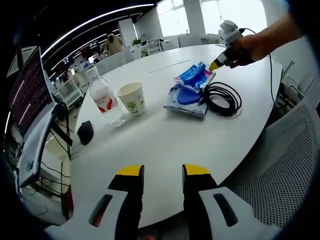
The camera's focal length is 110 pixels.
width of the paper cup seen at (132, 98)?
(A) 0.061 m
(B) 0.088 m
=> A
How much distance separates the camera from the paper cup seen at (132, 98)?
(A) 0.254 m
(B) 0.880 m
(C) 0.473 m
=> A
